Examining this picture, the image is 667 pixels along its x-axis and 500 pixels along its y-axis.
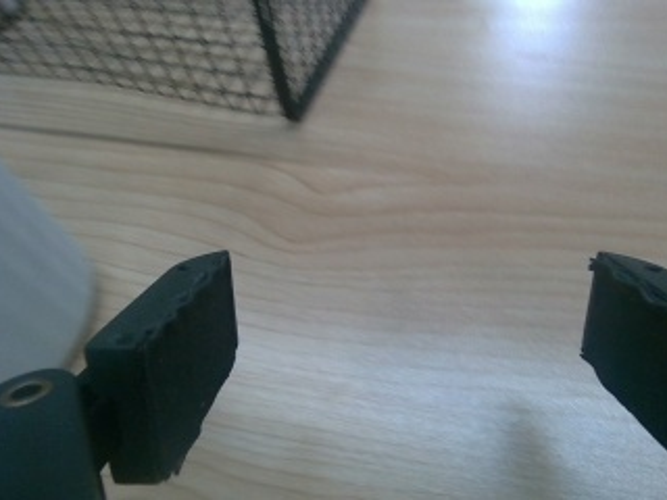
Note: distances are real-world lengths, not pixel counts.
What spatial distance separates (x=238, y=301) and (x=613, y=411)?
0.121 meters

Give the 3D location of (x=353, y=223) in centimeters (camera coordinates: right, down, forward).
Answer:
(0.8, -1.0, 17.2)

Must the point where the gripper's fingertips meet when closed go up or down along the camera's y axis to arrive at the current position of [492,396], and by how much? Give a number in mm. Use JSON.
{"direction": "down", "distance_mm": 36}

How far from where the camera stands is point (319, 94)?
22.0 centimetres

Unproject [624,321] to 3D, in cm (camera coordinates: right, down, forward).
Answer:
(5.2, 1.3, 7.7)

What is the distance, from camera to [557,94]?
0.653 feet

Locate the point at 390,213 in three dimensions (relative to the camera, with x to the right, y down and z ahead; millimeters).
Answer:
(22, -14, 172)

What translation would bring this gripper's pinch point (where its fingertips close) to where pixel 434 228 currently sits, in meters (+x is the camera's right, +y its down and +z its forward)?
(0.019, -0.014, 0.054)

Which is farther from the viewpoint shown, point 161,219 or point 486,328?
point 161,219

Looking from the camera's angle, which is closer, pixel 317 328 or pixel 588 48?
pixel 317 328

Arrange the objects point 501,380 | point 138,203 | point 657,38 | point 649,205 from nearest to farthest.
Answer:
point 501,380 → point 649,205 → point 138,203 → point 657,38

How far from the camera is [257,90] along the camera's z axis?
0.748 feet

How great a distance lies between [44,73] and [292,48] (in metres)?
0.138

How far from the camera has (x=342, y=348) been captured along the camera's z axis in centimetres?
14.3

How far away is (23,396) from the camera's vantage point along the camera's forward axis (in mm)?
62

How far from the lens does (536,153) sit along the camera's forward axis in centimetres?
18.0

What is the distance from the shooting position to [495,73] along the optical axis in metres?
0.213

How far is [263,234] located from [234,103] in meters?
0.085

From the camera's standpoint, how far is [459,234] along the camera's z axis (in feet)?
0.532

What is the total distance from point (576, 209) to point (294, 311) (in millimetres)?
109

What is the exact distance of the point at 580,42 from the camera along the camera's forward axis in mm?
219

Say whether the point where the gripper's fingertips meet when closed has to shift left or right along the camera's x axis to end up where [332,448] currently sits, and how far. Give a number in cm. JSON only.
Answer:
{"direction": "left", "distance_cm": 1.8}

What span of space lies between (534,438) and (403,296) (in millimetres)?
57

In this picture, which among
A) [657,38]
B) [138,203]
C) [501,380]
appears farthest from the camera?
[657,38]

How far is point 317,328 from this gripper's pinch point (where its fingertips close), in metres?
0.048

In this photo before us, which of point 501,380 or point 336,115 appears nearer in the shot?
point 501,380

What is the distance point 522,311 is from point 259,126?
140 millimetres
